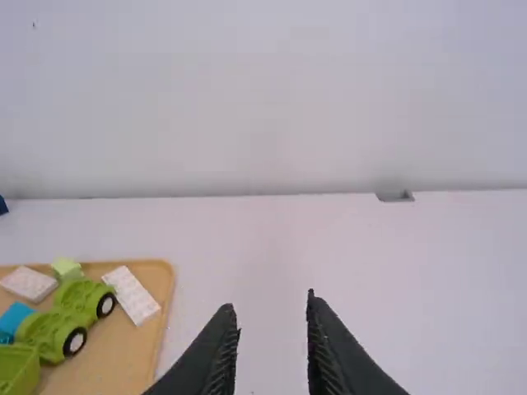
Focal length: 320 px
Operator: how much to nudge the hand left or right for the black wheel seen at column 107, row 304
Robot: 7.4 in to the left.
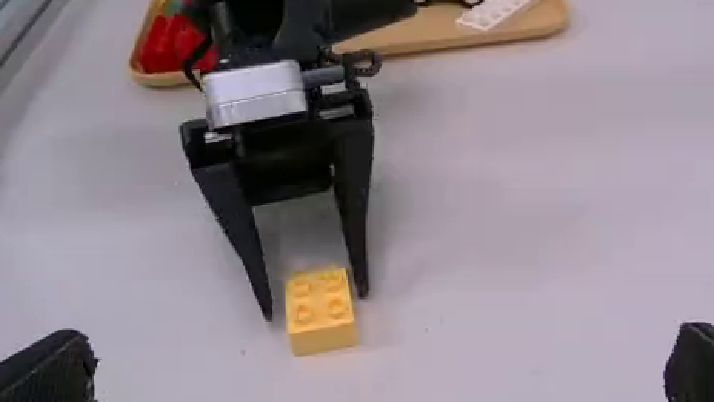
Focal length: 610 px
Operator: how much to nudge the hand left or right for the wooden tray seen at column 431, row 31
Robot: 1.6 in to the right.
